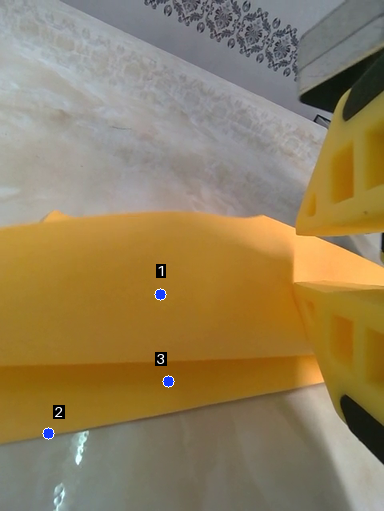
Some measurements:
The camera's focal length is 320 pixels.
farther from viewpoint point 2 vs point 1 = point 1
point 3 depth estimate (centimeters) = 7.7
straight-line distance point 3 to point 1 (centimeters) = 2.4
